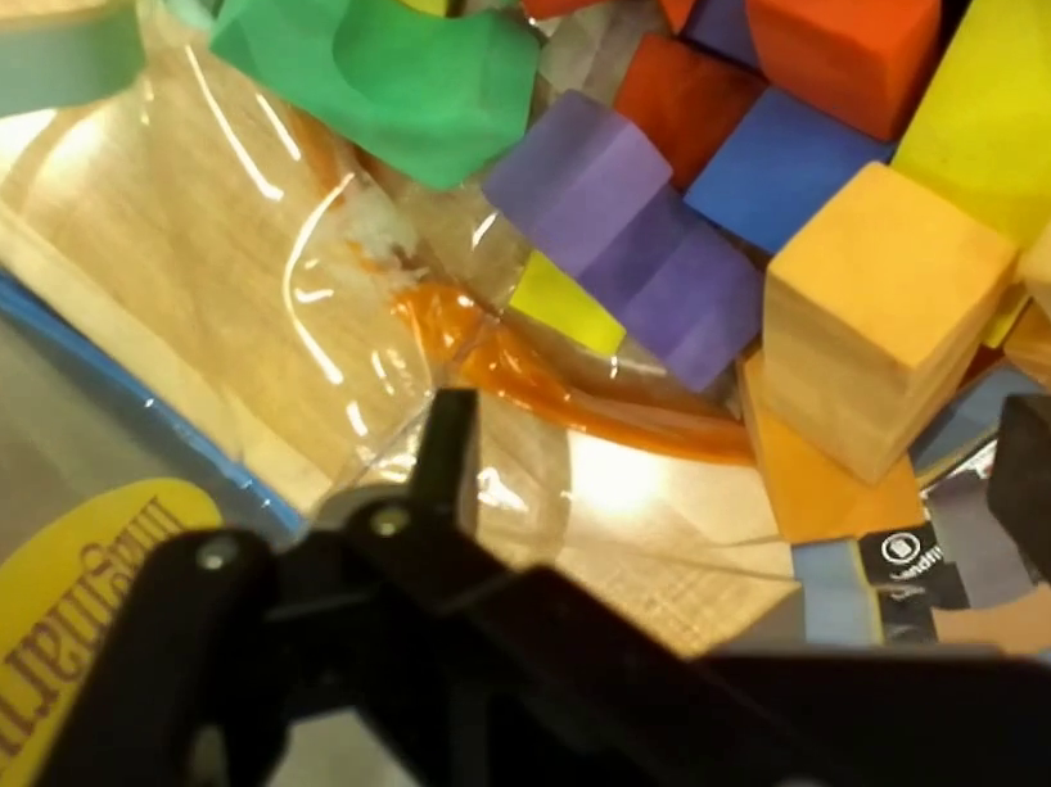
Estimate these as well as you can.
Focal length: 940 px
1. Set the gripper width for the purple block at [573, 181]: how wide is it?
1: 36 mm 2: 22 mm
1
